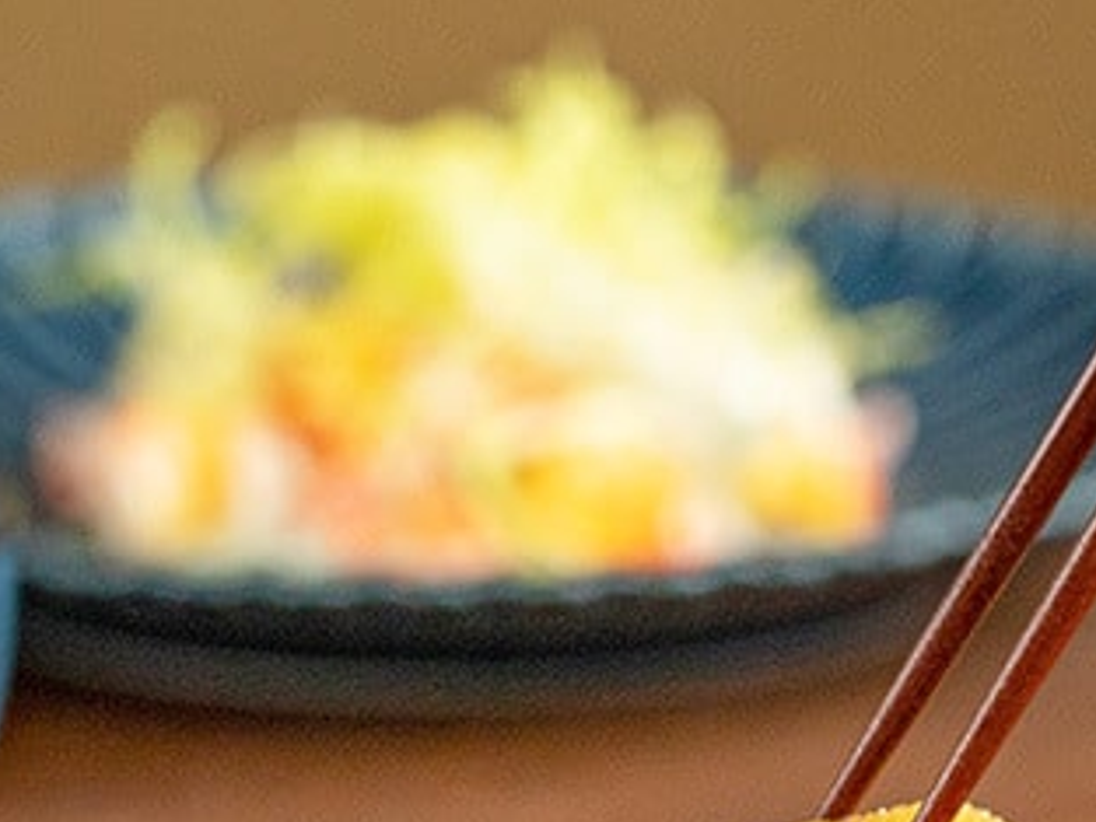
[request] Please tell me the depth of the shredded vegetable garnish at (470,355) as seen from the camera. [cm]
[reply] 101.3
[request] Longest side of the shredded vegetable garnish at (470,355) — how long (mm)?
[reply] 133
